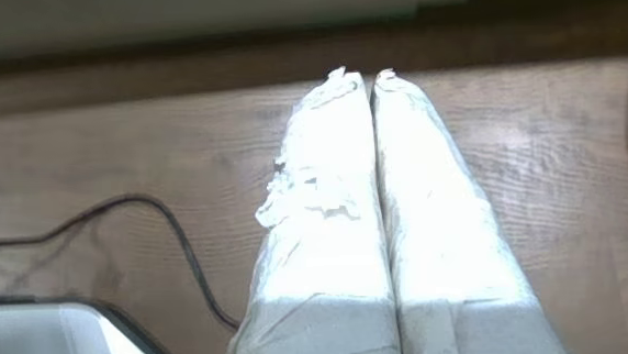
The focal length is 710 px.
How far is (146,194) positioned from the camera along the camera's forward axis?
3.122ft

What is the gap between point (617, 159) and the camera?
946 millimetres

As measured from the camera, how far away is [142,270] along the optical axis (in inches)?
36.76

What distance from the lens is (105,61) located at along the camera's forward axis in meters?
0.986

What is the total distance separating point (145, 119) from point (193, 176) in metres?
0.106

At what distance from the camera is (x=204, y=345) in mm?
916

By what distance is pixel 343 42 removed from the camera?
0.983 meters

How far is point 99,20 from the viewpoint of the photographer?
0.833 m

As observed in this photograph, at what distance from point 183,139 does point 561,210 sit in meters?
0.513

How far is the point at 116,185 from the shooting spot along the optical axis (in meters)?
0.955

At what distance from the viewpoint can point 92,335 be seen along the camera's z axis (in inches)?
26.01

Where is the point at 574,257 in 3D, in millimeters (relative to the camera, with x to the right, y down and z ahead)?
(339, 104, 926)

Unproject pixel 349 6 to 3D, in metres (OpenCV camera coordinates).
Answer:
(0.045, -0.214, 0.877)

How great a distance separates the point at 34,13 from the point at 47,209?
11.04 inches

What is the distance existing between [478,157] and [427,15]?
0.696ft

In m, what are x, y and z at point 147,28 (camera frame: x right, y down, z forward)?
(-0.207, -0.186, 0.873)
